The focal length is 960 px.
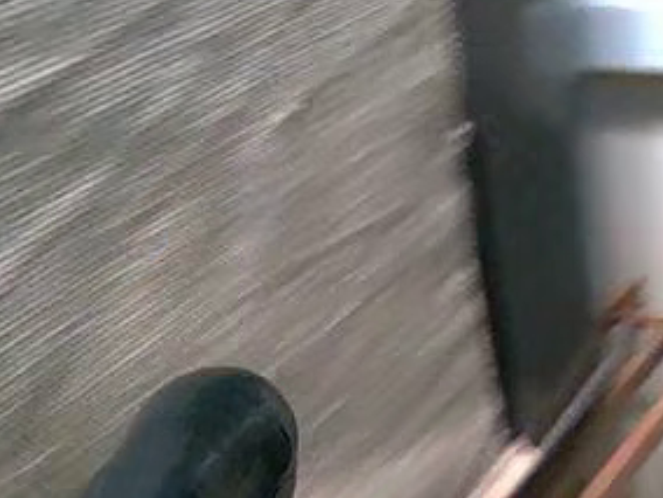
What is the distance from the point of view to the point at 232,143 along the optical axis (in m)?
0.254

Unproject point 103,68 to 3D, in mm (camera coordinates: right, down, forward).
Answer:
(-49, -39, 224)

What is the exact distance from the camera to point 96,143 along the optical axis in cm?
22.4

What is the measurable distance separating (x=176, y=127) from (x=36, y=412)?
0.074 metres

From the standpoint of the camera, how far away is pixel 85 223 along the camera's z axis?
0.736 ft

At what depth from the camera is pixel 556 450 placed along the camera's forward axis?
16.20 inches

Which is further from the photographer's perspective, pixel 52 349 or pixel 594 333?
pixel 594 333

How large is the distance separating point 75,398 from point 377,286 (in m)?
0.110

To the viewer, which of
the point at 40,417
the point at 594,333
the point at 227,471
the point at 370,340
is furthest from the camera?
the point at 594,333

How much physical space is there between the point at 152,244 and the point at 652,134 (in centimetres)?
35.1

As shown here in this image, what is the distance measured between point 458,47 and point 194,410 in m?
0.253

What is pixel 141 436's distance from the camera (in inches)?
3.32

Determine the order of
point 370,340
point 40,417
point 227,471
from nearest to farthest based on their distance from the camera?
1. point 227,471
2. point 40,417
3. point 370,340

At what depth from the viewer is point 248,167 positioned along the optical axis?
0.851 feet

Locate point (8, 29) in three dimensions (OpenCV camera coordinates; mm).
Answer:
(-64, -44, 207)

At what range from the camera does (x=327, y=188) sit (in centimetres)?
28.3

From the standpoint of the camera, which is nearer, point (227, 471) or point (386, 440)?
point (227, 471)

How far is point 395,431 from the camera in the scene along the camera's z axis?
324 millimetres

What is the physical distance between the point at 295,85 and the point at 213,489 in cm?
20.1

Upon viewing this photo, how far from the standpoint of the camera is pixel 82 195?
0.732ft

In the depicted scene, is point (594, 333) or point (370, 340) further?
point (594, 333)

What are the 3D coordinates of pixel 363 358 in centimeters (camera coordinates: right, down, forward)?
(1.0, 3.5, 30.6)

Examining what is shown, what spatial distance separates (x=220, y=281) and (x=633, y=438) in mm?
257
